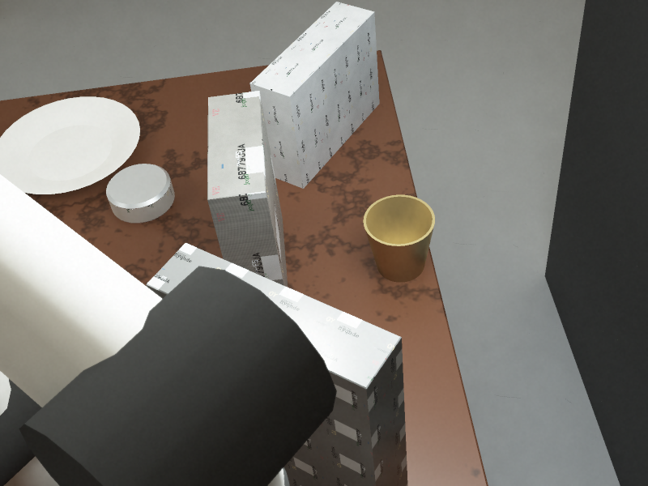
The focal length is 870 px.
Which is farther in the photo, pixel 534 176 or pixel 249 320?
pixel 534 176

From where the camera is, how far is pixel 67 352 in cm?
35.7

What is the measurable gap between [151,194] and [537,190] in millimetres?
1119

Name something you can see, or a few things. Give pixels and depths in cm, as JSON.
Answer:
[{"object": "plate", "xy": [68, 144], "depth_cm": 125.2}, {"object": "can", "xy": [140, 193], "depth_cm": 112.2}, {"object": "box", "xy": [319, 91], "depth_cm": 109.5}]

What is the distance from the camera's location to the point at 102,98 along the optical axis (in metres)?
1.29

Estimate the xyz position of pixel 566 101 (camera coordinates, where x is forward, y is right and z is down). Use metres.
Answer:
(2.185, 0.612, -0.356)

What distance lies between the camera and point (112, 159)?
3.975ft

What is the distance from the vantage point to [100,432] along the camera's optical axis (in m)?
0.32

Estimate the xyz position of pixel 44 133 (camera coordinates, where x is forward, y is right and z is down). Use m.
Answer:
(1.272, -0.411, -0.161)

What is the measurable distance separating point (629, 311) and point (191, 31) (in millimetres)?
1669

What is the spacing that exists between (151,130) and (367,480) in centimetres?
72.9

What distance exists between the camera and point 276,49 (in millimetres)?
2456

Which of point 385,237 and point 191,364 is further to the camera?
point 385,237

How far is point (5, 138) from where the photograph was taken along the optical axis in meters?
1.25

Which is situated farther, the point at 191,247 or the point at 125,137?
the point at 125,137

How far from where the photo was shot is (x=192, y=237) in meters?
1.11

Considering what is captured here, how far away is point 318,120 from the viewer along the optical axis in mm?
1119

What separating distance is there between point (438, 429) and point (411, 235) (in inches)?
9.99
